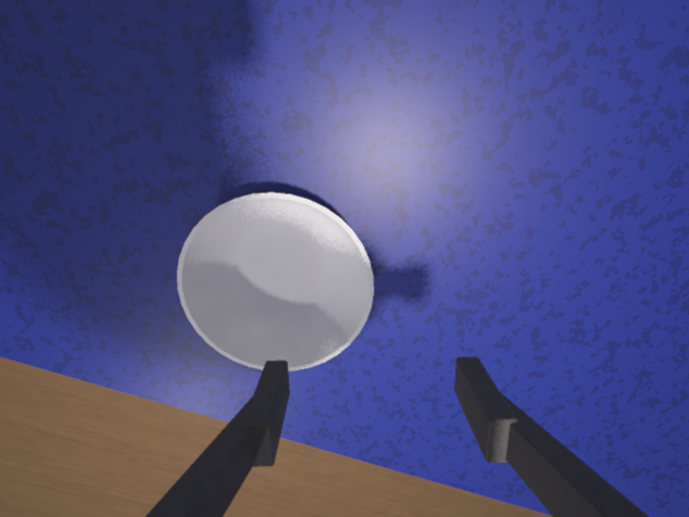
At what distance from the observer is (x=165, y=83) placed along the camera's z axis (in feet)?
0.76

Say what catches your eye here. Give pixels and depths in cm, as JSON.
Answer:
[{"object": "bowl", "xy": [275, 281], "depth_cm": 27.4}]

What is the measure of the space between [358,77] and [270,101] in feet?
0.19

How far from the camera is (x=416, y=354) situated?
0.30 m

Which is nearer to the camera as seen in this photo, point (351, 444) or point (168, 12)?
point (168, 12)

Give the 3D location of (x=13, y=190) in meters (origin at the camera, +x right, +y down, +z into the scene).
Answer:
(-0.224, -0.046, 0.253)

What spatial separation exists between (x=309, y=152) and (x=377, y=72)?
6.5cm

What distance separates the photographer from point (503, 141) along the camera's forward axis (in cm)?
24.6

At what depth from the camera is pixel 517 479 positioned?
0.35 meters

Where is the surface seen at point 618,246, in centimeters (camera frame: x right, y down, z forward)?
(20.1, -0.9, 27.2)

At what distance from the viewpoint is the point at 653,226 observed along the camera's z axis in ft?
0.88

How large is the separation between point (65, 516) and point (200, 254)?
1.71 metres

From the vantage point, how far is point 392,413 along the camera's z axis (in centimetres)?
32.3

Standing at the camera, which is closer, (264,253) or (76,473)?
(264,253)

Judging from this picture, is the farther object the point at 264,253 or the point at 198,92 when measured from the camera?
the point at 264,253

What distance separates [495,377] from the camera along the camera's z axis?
12.26 inches

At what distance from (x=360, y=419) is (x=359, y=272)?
0.15 m

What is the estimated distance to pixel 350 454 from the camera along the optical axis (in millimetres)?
339
